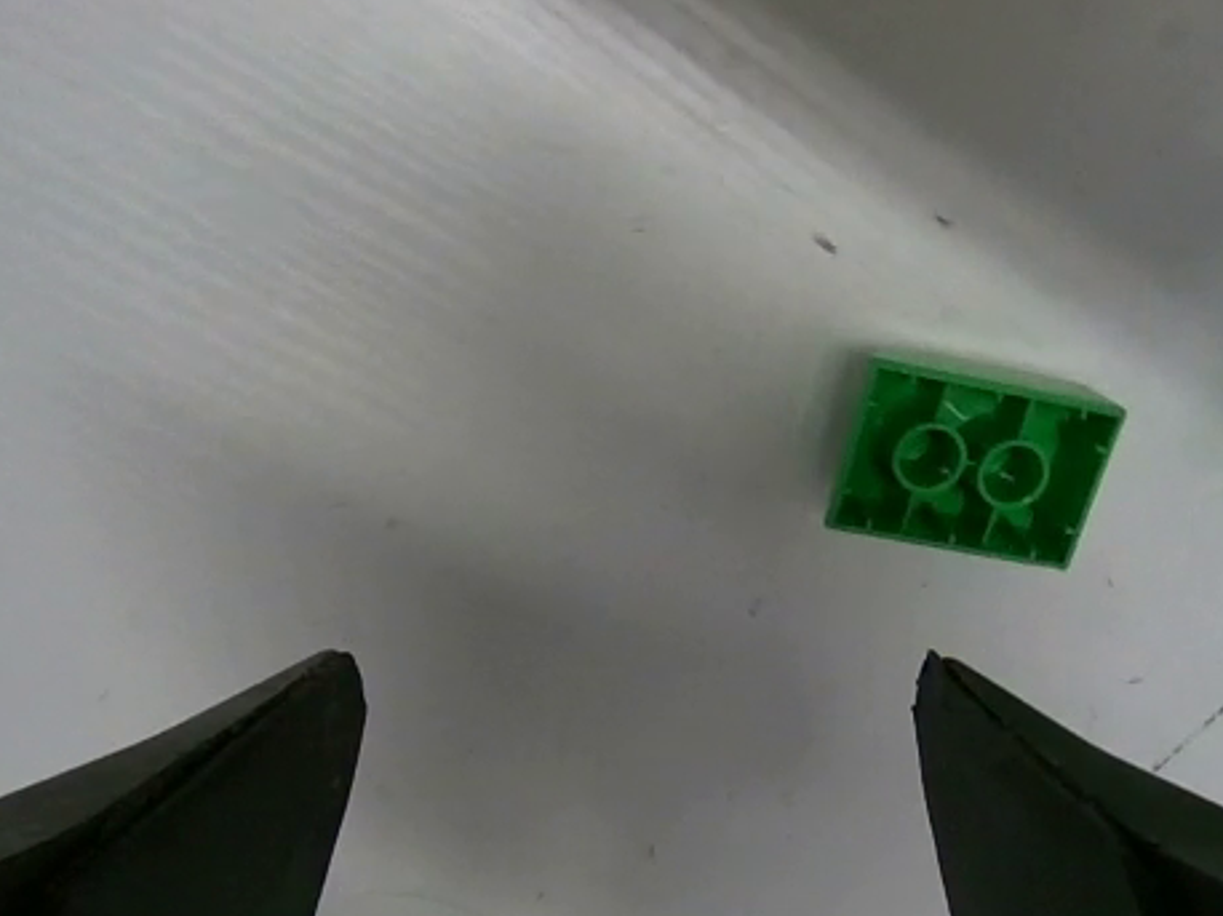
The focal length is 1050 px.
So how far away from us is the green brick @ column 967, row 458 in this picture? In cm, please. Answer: Its depth is about 18.8 centimeters.
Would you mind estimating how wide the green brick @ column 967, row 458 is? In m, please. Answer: Looks like 0.046 meters.
